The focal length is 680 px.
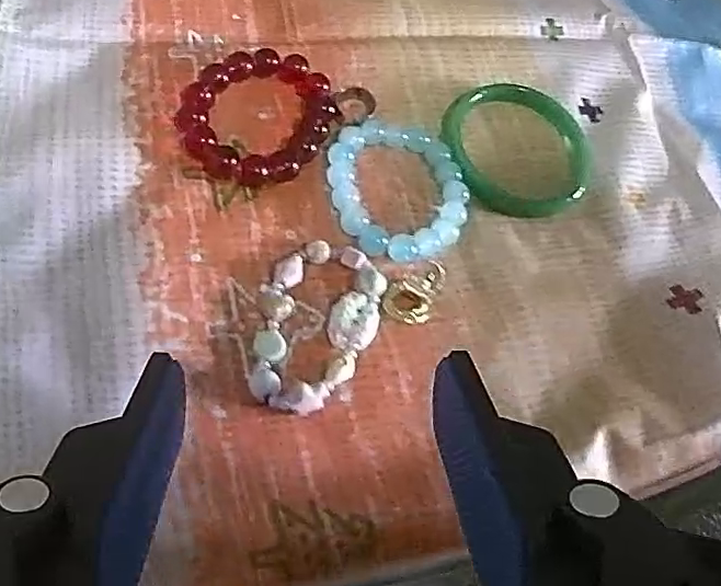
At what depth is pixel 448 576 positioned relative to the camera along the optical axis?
20.8 cm

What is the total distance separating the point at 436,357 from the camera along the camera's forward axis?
0.25 m

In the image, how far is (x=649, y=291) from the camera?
290 mm

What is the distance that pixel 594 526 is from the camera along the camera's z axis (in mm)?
78

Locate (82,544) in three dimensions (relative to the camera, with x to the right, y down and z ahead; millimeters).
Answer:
(-33, 32, 73)

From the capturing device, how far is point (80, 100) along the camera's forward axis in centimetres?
25.9

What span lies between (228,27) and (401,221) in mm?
129

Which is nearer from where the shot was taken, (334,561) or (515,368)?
(334,561)

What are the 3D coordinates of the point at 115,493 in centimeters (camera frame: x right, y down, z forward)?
(-3.2, 2.7, 8.2)

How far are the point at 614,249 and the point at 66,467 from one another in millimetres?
268

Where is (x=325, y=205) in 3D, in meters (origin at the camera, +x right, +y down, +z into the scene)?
(-0.014, -0.035, 0.269)

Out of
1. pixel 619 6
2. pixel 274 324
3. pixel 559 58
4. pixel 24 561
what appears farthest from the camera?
pixel 619 6

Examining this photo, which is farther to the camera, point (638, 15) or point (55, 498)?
point (638, 15)

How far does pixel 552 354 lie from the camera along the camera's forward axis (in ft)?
0.87

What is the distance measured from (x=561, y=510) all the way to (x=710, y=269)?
26.8 cm

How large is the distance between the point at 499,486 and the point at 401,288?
17.4cm

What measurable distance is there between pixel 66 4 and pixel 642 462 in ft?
1.07

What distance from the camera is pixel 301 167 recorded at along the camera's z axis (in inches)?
10.83

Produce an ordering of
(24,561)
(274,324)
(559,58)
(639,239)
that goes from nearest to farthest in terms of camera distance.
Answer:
(24,561) < (274,324) < (639,239) < (559,58)

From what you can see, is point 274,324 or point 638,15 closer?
point 274,324

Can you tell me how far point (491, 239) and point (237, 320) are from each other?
0.12 m

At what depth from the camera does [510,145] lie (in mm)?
312

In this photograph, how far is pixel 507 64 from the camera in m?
0.34
